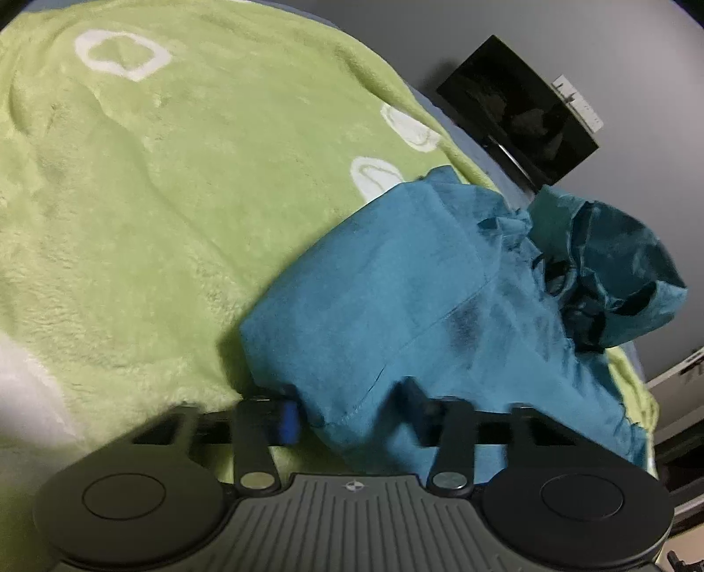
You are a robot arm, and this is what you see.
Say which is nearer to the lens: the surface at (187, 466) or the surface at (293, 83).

the surface at (187, 466)

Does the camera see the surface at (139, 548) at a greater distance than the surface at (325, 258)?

no

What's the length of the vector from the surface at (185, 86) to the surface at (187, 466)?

0.261m

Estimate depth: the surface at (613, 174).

1.294m

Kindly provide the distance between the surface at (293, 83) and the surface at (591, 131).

1.868m

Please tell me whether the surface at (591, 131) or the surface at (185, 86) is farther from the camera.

the surface at (591, 131)

